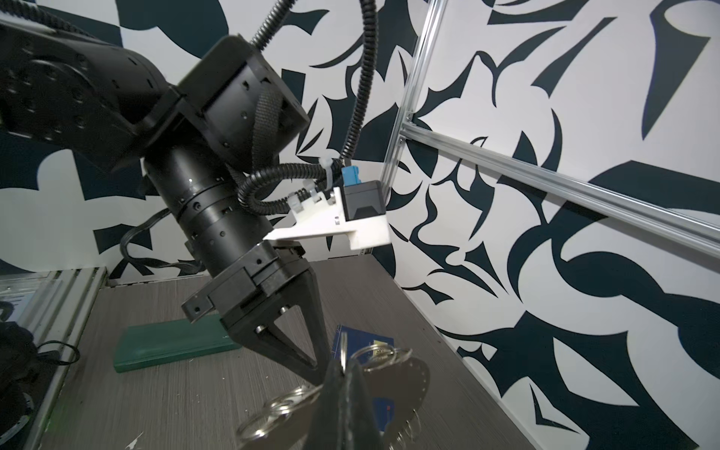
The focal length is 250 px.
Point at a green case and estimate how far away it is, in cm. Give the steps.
Pixel: (153, 344)
Endpoints: (170, 321), (178, 360)
Span in pixels = sqrt((178 - 170)^2 + (360 - 321)^2) = 40 px
True span ≈ 7.1 cm
Distance = focal length * true span / span in pixels = 250 * 7.1 / 40 = 44.4 cm
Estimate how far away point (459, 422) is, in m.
0.465
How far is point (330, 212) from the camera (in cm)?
18.8
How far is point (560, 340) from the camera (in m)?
0.453
